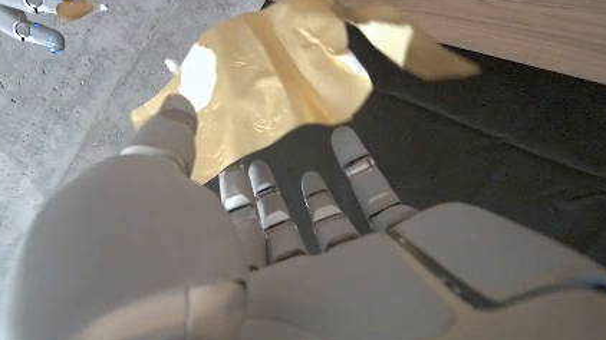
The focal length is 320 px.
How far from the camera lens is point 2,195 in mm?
721

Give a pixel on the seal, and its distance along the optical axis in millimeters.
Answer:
(75,10), 211 millimeters

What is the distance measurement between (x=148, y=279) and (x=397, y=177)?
0.456 m

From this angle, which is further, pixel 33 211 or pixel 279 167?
pixel 33 211

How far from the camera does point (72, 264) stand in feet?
0.136

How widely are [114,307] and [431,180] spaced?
45.0 cm

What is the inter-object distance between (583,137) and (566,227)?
97 millimetres

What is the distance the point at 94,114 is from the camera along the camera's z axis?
2.563ft

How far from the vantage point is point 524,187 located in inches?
15.59

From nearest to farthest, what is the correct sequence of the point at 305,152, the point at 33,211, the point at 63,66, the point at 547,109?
the point at 547,109
the point at 305,152
the point at 63,66
the point at 33,211

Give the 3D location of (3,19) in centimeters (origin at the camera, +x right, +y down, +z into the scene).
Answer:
(-21.2, -9.9, 19.5)

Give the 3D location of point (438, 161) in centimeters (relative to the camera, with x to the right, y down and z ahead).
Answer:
(17.1, -1.0, 45.7)

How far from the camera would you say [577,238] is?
1.163 ft

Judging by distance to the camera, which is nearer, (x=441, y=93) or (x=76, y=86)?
(x=441, y=93)

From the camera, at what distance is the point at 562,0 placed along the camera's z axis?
34.5cm

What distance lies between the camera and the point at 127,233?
0.048 m

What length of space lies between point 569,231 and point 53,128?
38.82 inches

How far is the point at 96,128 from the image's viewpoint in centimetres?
80.0
